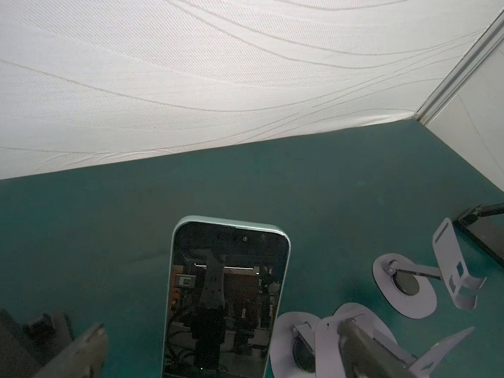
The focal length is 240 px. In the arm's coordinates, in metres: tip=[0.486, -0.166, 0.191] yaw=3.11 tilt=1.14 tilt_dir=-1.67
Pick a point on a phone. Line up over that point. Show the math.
Phone: at (224, 311)
Going straight down, the gripper lands at: (200, 366)
Gap right in the picture ≈ 0.011 m
Gap up in the picture ≈ 0.025 m
Picture right, in the arm's axes = (cos(yaw), sin(yaw)) = (cos(3.11), sin(3.11)) = (-1.000, 0.032)
Picture up, in the arm's axes = (-sin(yaw), cos(yaw)) = (-0.032, -1.000)
Move = gap right * picture right + gap up * picture up = 0.011 * (-1.000, 0.032) + 0.025 * (-0.032, -1.000) = (-0.012, -0.025) m
Target = tip + move = (0.486, -0.166) + (-0.012, -0.025) = (0.474, -0.191) m
Length of the move = sqrt((-0.012)^2 + (-0.025)^2) = 0.028 m
Already lined up (within 0.02 m)? 0.028 >= 0.02, so no
